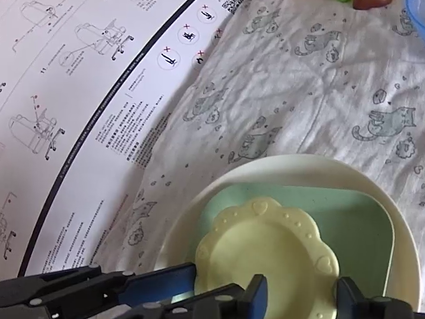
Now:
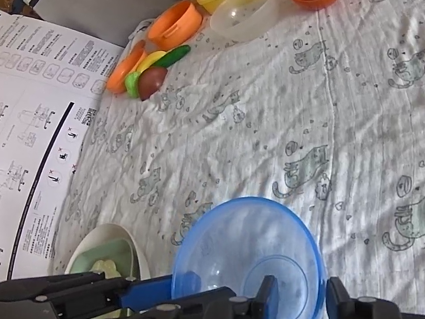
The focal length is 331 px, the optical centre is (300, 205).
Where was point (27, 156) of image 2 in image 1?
[137, 20]
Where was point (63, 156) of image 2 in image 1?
[189, 36]
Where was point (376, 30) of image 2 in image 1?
out of view
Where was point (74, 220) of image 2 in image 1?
[205, 124]
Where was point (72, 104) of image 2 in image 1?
out of view
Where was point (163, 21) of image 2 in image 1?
out of view
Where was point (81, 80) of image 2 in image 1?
out of view
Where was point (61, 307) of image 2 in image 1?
on the gripper
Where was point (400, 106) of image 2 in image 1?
out of view
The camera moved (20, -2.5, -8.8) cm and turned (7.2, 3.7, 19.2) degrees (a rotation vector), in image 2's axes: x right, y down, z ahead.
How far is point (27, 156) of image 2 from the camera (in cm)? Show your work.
In image 1: (137, 20)
Lens distortion: too large to triangulate
Estimated depth ≈ 45.1 cm
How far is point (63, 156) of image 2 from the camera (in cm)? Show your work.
In image 1: (189, 36)
Lens distortion: too large to triangulate
Estimated depth ≈ 49.0 cm
